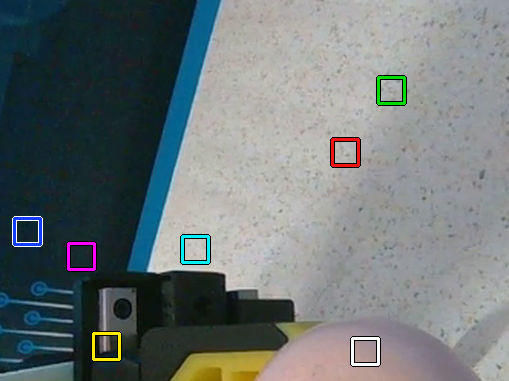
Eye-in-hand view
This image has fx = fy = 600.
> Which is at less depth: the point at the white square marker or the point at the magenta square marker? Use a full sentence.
Depth-wise, of the point at the white square marker and the point at the magenta square marker, the nearer is the point at the white square marker.
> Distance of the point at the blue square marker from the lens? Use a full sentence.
The camera is separated from the point at the blue square marker by 69.2 cm.
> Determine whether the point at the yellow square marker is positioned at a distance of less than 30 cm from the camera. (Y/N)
Y.
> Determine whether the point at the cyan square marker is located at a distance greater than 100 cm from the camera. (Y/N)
N.
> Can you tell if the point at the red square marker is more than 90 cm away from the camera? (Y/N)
N.
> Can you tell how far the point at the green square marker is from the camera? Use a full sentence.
Seen from the camera, the point at the green square marker lies at a depth of 39.9 cm.
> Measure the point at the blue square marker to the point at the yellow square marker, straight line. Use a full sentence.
The straight-line distance between the point at the blue square marker and the point at the yellow square marker is 57.0 cm.
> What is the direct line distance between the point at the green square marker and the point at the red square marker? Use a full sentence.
Going straight from the point at the green square marker to the point at the red square marker covers 5.4 cm.
